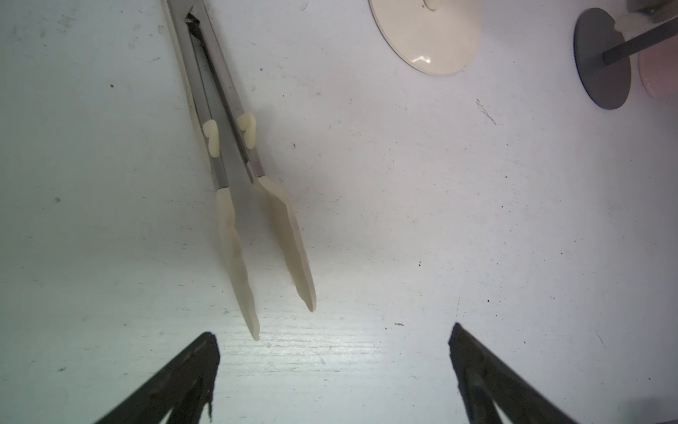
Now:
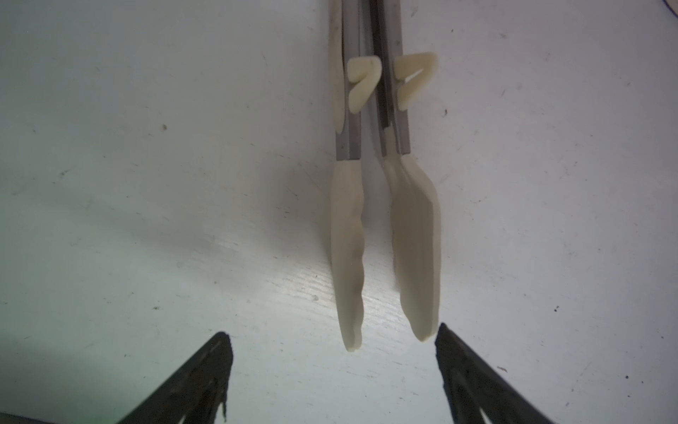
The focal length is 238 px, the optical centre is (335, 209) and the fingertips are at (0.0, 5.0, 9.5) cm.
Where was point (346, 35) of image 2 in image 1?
[198, 108]
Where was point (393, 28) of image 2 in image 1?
[232, 101]
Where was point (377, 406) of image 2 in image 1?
[307, 396]
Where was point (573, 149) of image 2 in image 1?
[388, 153]
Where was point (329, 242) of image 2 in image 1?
[222, 257]
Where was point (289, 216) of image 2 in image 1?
[187, 246]
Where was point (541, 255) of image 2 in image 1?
[395, 228]
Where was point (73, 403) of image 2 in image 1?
out of view
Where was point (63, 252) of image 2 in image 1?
out of view
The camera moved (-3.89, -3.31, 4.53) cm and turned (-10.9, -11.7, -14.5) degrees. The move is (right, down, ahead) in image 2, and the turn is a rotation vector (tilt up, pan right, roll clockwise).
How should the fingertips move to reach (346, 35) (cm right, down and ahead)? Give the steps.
Same point in image 1: (198, 108)
Lens distortion: small
Without the rotation = (198, 108) rotated by (10.9, 11.7, 14.5) degrees = (280, 34)
Parallax in x = 280 − 346 = -66 px
Pixels from centre = 280 − 335 = -55 px
Depth = (focal length × move right − pixels from centre × move ahead) / parallax = (238 × (-3.89) − (-55) × 4.53) / (-66) = (-925.82 − (-249.15)) / (-66) = -676.67 / (-66) = 10.3 cm
Right of the camera ≈ 0.5 cm
Down from the camera ≈ -7.0 cm
Offset = (right, down, depth) − fingertips = (0.5, -7.0, 10.3) − (0.0, 5.0, 9.5) = (0.5, -12.0, 0.8) cm
Is that point where the fingertips would close? no
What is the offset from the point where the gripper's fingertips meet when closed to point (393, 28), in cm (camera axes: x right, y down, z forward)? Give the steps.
Same point in image 1: (232, 101)
Lens distortion: small
Without the rotation = (232, 101) rotated by (10.9, 11.7, 14.5) degrees = (314, 30)
Parallax in x = 314 − 393 = -79 px
Pixels from centre = 314 − 335 = -21 px
Depth = (focal length × move right − pixels from centre × move ahead) / parallax = (238 × (-3.89) − (-21) × 4.53) / (-79) = (-925.82 − (-95.13)) / (-79) = -830.69 / (-79) = 10.5 cm
Right of the camera ≈ 2.6 cm
Down from the camera ≈ -7.5 cm
Offset = (right, down, depth) − fingertips = (2.6, -7.5, 10.5) − (0.0, 5.0, 9.5) = (2.6, -12.5, 1.0) cm
Is that point where the fingertips would close? no
